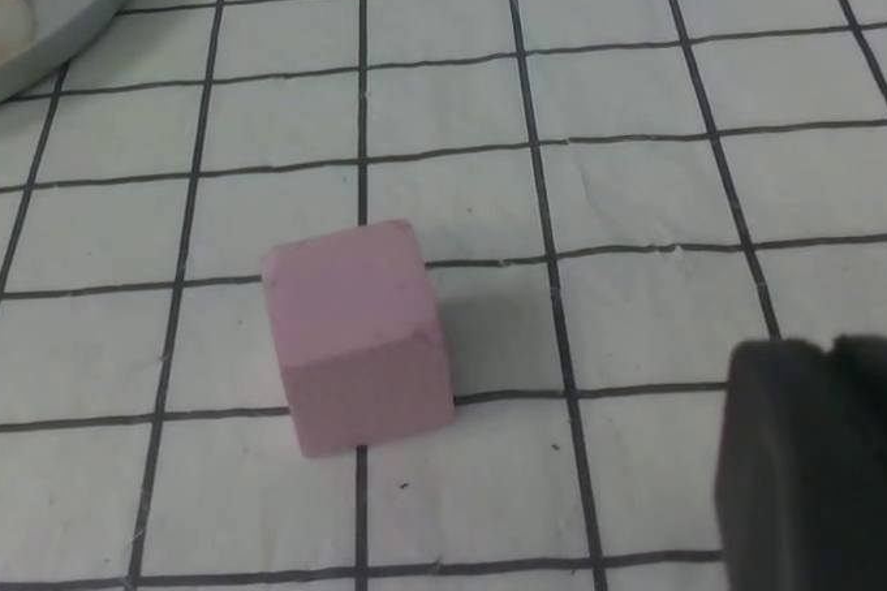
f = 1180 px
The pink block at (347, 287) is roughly 3.3 centimeters across.
